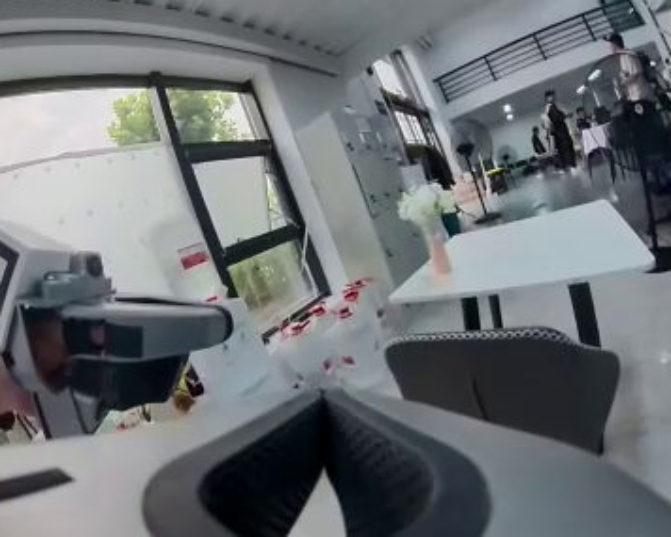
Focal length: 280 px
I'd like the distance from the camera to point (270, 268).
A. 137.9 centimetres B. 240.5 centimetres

B

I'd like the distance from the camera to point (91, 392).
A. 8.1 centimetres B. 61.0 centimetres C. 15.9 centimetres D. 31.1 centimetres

C

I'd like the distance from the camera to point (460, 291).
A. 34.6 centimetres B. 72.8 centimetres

B

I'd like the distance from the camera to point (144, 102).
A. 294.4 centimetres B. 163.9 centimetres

B

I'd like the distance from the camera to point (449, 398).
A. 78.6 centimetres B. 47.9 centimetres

B

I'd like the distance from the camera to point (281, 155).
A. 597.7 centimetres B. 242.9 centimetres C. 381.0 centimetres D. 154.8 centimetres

B

